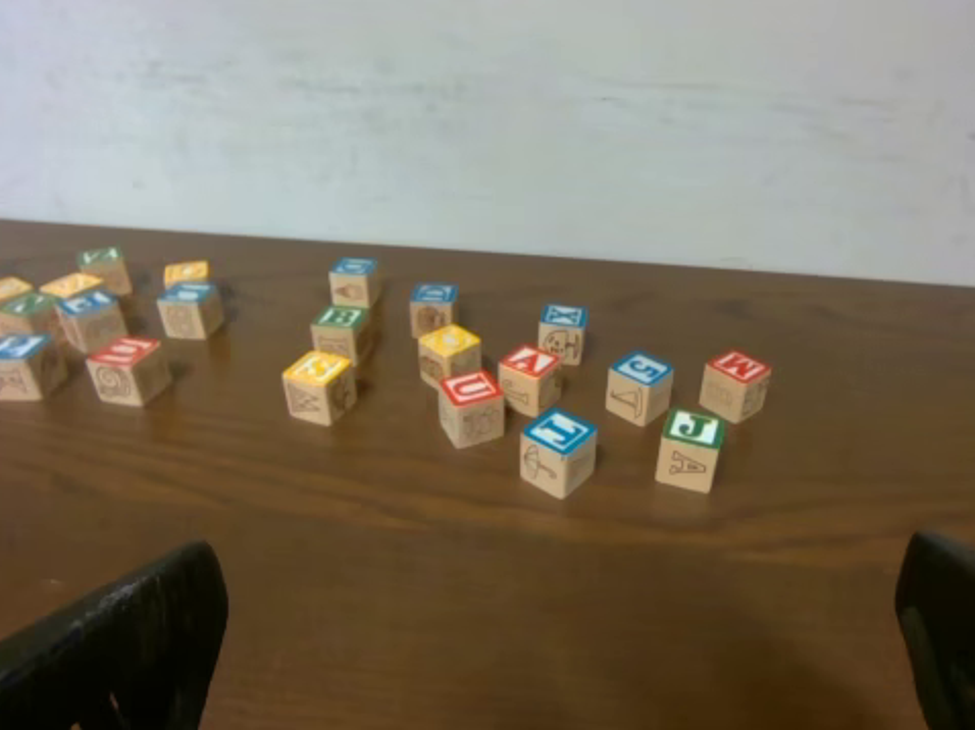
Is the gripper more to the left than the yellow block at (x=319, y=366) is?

no

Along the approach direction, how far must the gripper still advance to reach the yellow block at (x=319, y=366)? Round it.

about 28 centimetres

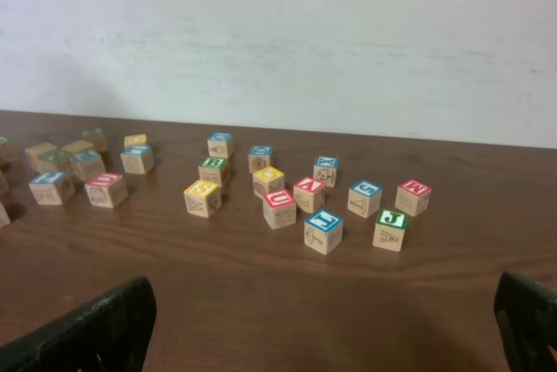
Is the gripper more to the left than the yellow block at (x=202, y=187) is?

no

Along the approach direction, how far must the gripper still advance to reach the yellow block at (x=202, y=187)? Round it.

about 28 centimetres

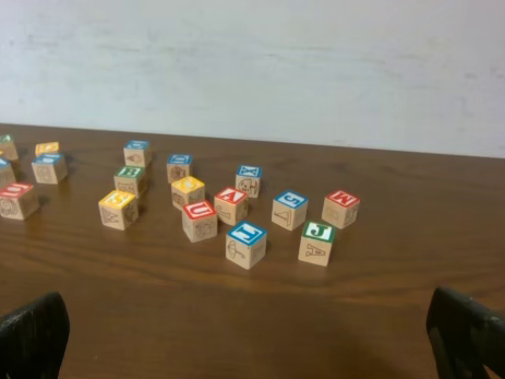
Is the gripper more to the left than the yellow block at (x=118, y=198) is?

no

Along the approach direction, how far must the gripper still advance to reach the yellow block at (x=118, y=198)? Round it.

about 28 centimetres

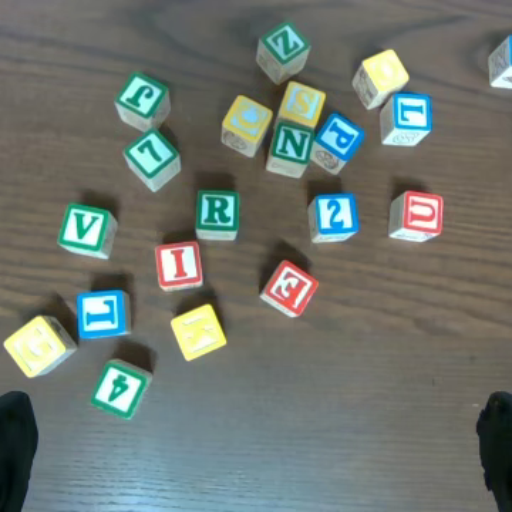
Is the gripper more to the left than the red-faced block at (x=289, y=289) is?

yes

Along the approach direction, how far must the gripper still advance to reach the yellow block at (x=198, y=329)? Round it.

about 19 centimetres

